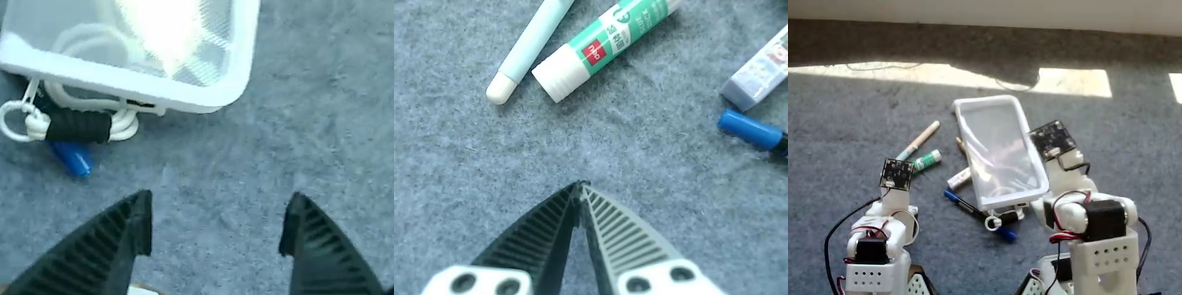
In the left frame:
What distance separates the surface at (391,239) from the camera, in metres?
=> 0.260 metres
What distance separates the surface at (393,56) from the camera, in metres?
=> 0.246 metres
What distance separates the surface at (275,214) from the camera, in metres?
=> 0.248 metres
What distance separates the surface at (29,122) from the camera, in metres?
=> 0.205 metres
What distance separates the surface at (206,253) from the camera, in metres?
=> 0.247 metres
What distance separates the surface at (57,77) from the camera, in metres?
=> 0.190 metres
